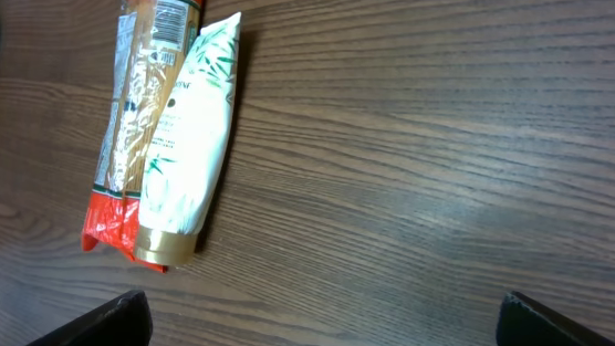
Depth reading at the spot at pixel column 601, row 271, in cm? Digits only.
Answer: 19.8
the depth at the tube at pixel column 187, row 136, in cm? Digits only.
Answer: 29.6
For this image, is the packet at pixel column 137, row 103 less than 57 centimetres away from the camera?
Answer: yes
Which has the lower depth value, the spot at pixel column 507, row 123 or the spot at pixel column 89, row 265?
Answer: spot at pixel column 507, row 123
